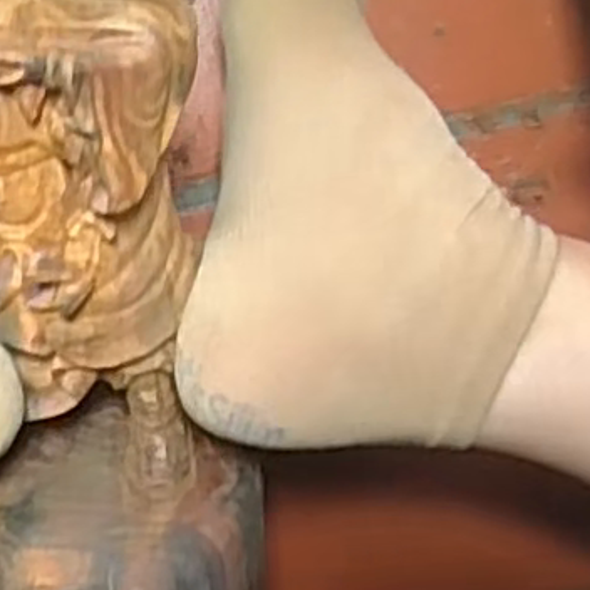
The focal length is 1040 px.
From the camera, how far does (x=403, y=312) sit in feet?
0.922

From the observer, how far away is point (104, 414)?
336mm

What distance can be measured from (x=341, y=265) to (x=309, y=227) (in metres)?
0.015

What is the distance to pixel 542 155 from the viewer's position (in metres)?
0.432

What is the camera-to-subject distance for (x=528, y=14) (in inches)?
16.44

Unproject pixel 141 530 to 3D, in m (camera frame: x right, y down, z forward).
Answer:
(-0.043, 0.065, 0.295)

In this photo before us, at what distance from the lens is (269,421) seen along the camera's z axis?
0.278 meters

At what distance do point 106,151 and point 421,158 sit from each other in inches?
4.11

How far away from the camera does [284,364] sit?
274 millimetres

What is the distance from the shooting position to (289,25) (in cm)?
32.7

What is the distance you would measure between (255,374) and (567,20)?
23.1 cm

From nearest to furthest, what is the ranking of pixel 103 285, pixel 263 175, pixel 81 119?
pixel 81 119
pixel 103 285
pixel 263 175

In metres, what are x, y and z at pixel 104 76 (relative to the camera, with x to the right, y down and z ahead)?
(-0.044, -0.050, 0.233)

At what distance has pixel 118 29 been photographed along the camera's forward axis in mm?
239

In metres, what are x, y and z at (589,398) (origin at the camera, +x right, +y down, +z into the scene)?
(0.082, 0.028, 0.304)

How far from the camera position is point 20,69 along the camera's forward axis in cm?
22.7

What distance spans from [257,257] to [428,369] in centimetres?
5.4

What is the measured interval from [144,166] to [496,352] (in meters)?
0.110

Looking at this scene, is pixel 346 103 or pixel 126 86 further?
pixel 346 103

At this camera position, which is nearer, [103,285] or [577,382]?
[103,285]

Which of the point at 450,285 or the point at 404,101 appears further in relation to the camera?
the point at 404,101

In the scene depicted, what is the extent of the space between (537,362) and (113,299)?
119 mm

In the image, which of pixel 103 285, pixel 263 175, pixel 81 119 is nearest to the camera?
pixel 81 119
